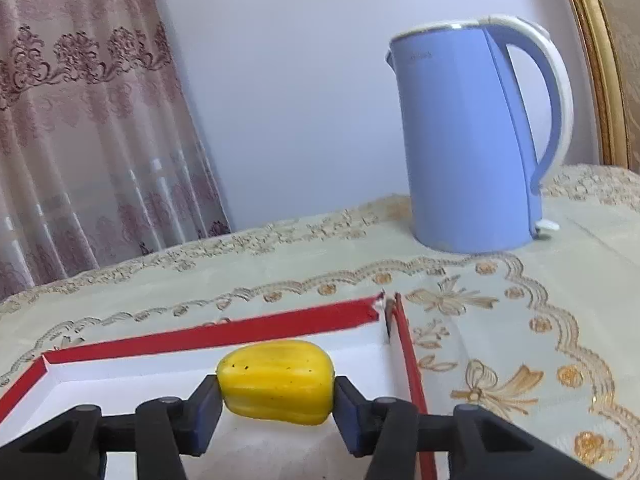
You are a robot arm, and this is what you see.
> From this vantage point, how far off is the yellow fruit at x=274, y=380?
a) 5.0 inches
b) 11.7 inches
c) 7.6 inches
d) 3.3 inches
a) 5.0 inches
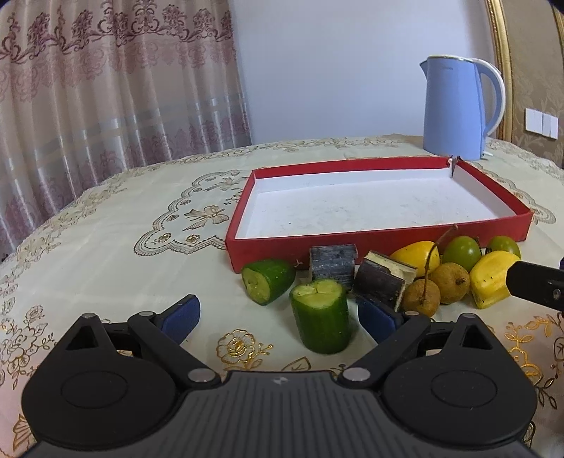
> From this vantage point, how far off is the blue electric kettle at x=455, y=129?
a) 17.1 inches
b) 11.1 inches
a) 17.1 inches
